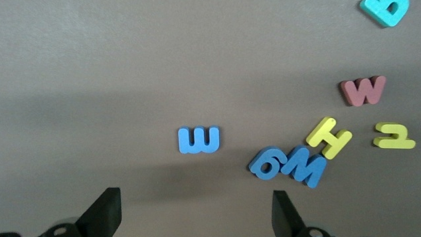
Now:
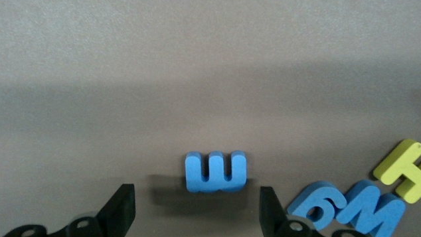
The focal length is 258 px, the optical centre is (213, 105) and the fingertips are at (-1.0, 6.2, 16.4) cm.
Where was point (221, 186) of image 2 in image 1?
[202, 149]
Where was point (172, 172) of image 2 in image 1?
[169, 140]
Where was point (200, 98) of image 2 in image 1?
[188, 90]
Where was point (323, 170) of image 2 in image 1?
[271, 138]
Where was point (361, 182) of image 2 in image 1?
[297, 146]
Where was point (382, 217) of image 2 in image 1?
[311, 169]
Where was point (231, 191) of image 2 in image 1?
[209, 152]
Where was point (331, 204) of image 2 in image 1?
[276, 160]
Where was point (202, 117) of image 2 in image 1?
[189, 102]
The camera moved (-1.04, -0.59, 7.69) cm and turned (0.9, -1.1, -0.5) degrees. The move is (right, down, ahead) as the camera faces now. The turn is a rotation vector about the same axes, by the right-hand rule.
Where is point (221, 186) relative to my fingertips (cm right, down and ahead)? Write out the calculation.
Match in image 1: (202, 149)
Lens distortion: small
With the camera's turn undone = (202, 149) rotated by (-0.9, 1.1, 0.5) degrees = (207, 153)
Disparity in y = 153 - 186 = -33 px
Pixels from centre = 153 - 105 = 48 px
Depth = (focal length * move down - pixels from centre * move ahead) / disparity = (258 * (-0.59) - 48 * 7.69) / (-33) = (-152.22 - 369.12) / (-33) = -521.34 / (-33) = 15.8 cm
Right of the camera = (x - centre x) * depth / focal length = (221 - 213) * 15.8 / 258 = 0.5 cm
Down from the camera = (y - centre y) * depth / focal length = (186 - 105) * 15.8 / 258 = 5.0 cm
Offset = (right, down, depth) - fingertips = (0.5, 5.0, 15.8) - (-1.0, 6.2, 16.4) = (1.5, -1.2, -0.6) cm
Between the fingers? maybe
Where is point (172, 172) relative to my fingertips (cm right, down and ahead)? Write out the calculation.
Match in image 1: (169, 140)
Lens distortion: small
With the camera's turn undone = (169, 140) rotated by (-0.9, 1.1, 0.5) degrees = (174, 144)
Disparity in y = 144 - 172 = -28 px
Pixels from centre = 144 - 105 = 39 px
Depth = (focal length * move down - pixels from centre * move ahead) / disparity = (258 * (-0.59) - 39 * 7.69) / (-28) = (-152.22 - 299.91) / (-28) = -452.13 / (-28) = 16.1 cm
Right of the camera = (x - centre x) * depth / focal length = (172 - 213) * 16.1 / 258 = -2.6 cm
Down from the camera = (y - centre y) * depth / focal length = (172 - 105) * 16.1 / 258 = 4.2 cm
Offset = (right, down, depth) - fingertips = (-2.6, 4.2, 16.1) - (-1.0, 6.2, 16.4) = (-1.6, -2.0, -0.3) cm
Between the fingers? no
